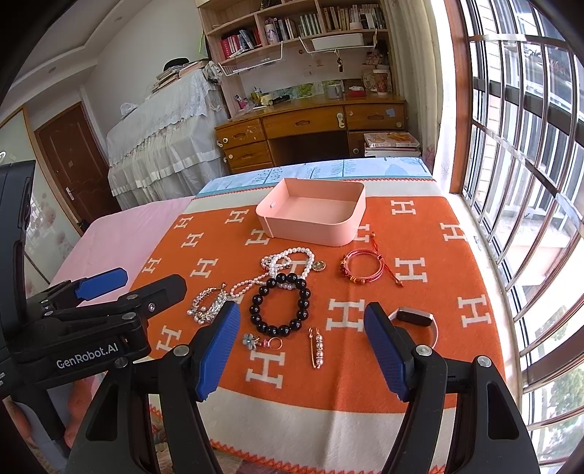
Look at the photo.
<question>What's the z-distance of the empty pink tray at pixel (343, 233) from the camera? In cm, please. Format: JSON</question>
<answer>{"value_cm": 33.4}</answer>
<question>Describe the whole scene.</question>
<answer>A black gripper reaches over a cloth-covered surface where beaded jewellery and other small accessories are spread out near an open, empty bin. Behind it are a wooden chest of drawers and shelves of books. A barred window lets in light on the right, and there is a brown door on the left.</answer>
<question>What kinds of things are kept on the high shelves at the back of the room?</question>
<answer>Mostly books</answer>
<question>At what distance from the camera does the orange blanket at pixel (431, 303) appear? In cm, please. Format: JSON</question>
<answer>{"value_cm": 24.5}</answer>
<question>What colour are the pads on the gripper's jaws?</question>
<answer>Blue</answer>
